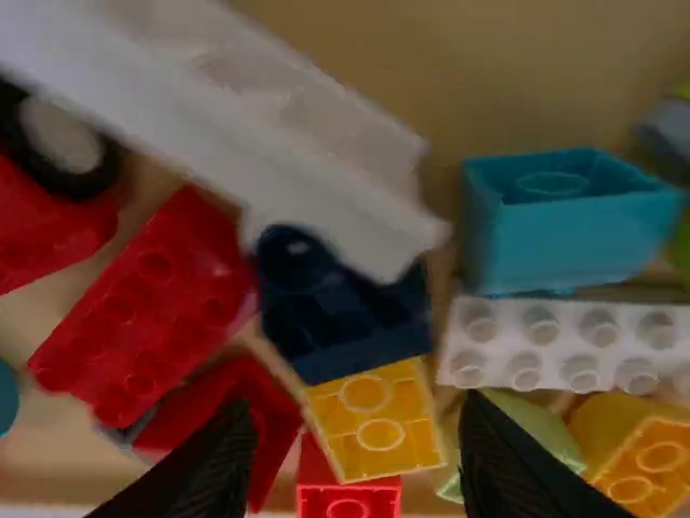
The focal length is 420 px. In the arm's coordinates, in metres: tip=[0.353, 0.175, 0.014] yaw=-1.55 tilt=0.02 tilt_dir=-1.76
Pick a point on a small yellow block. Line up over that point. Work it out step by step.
Small yellow block: pixel (371, 417)
Going straight down, the gripper lands at: (355, 378)
Gap right in the picture ≈ 0.004 m
Gap up in the picture ≈ -0.014 m
Picture right, in the arm's axes = (cos(yaw), sin(yaw)) = (cos(-1.55), sin(-1.55)) = (0.021, -1.000)
Picture up, in the arm's axes = (-sin(yaw), cos(yaw)) = (1.000, 0.021)
Move = gap right × picture right + gap up × picture up = 0.004 × (0.021, -1.000) + (-0.014) × (1.000, 0.021) = (-0.014, -0.004) m
Target = tip + move = (0.353, 0.175) + (-0.014, -0.004) = (0.339, 0.171) m
Distance to move = √((-0.014)² + (-0.004)²) = 0.015 m
Lined up before moving (within 0.02 m)? 0.015 < 0.02, so yes
